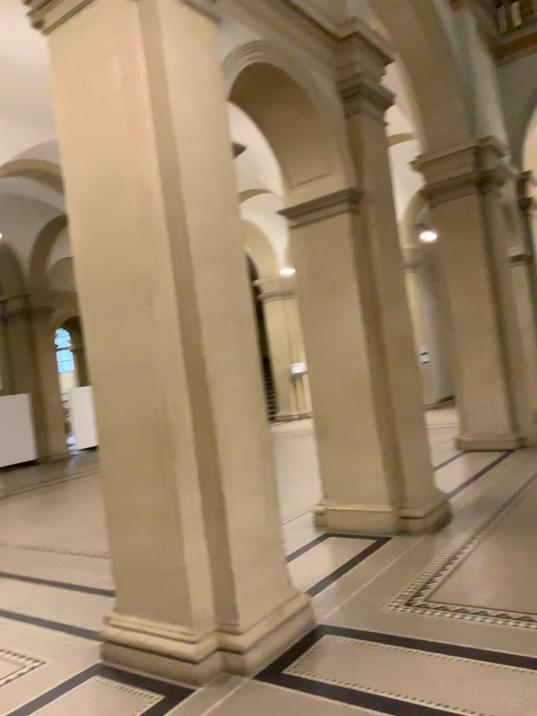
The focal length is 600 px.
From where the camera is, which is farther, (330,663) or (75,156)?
(75,156)

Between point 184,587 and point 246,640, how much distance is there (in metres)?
0.44

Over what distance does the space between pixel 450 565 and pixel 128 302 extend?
2.98m

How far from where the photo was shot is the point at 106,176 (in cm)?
352

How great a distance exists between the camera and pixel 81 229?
3.70m

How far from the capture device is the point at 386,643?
333 cm

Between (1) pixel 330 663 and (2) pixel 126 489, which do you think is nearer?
(1) pixel 330 663

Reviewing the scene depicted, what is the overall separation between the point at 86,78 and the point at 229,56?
3.02ft

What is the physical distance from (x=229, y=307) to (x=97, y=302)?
2.62 feet

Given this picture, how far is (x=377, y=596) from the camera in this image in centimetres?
401

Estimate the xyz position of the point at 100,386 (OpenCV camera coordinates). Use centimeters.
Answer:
(-102, 18, 360)

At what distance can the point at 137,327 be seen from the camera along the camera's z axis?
3.45 meters

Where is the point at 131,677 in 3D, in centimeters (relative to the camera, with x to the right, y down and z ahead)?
(-78, 181, 337)

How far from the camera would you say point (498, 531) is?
4.94 meters

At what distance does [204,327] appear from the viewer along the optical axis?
3480mm

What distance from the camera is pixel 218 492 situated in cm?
342

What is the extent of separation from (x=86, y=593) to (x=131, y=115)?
3599 mm

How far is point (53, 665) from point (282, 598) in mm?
1448

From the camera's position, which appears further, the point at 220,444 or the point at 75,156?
the point at 75,156

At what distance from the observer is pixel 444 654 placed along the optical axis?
10.3ft

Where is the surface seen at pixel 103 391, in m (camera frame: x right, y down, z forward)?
(-1.00, 0.22, 3.60)
